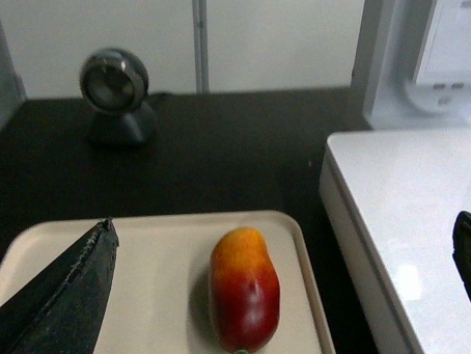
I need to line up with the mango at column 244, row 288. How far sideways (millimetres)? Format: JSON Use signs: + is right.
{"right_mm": -10}
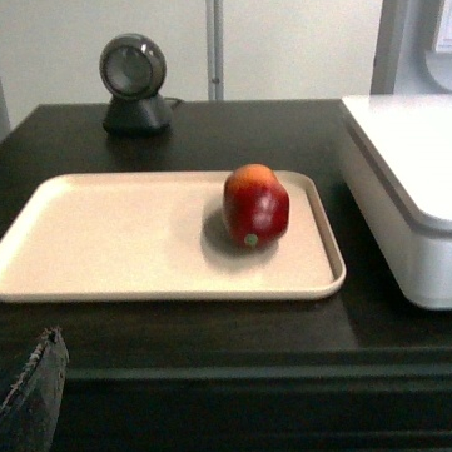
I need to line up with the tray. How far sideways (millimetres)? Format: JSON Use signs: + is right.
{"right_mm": -114}
